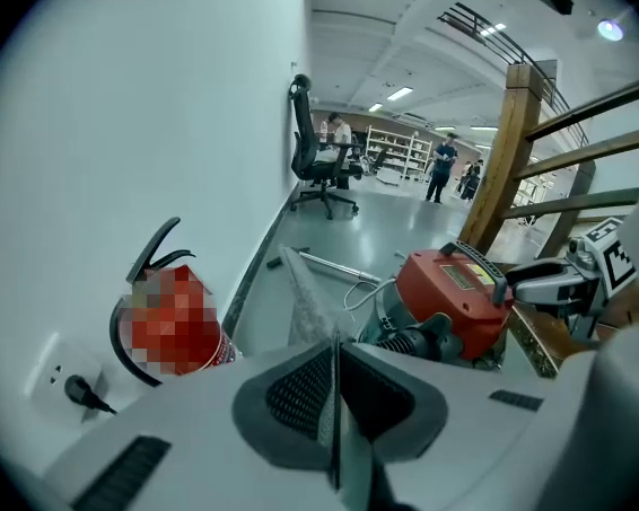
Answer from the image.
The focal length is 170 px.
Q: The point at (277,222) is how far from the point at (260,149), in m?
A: 0.571 m
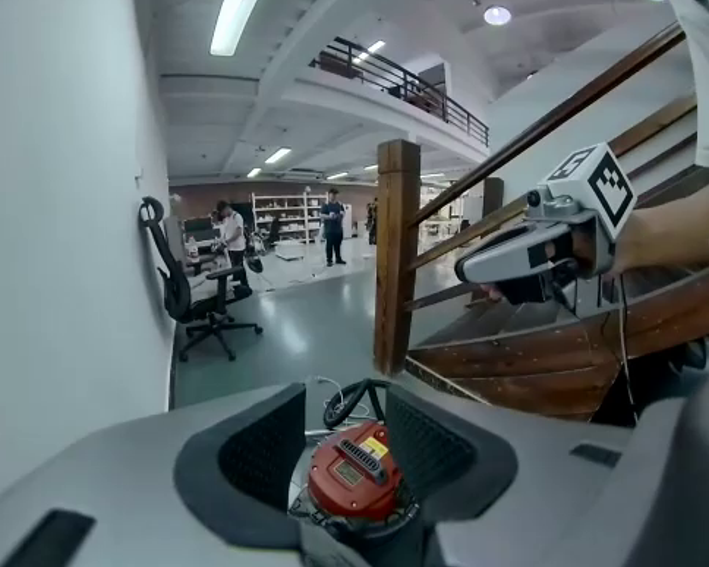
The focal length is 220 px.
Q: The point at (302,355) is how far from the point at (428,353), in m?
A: 0.878 m
